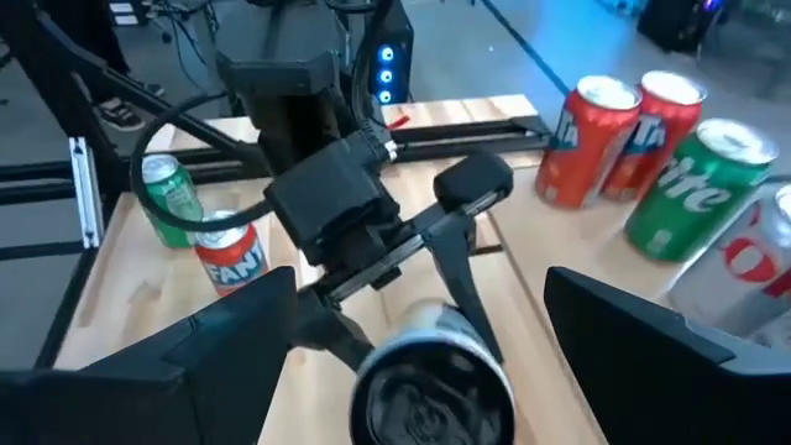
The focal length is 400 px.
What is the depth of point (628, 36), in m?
3.196
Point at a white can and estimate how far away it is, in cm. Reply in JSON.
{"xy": [729, 292], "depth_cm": 29.0}
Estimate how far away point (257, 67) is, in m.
0.188
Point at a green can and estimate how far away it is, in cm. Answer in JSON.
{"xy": [712, 174], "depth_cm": 30.3}
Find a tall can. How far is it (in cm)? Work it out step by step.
Position in the image: (600, 113)
Edge pixels: (554, 205), (616, 81)
Size in pixels = sqrt((616 - 554)^2 + (205 - 81)^2) = 139 px
True size: about 12.8 cm
Depth = focal length * true size / size in pixels = 400 * 12.8 / 139 = 36.8 cm
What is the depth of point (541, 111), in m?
2.385
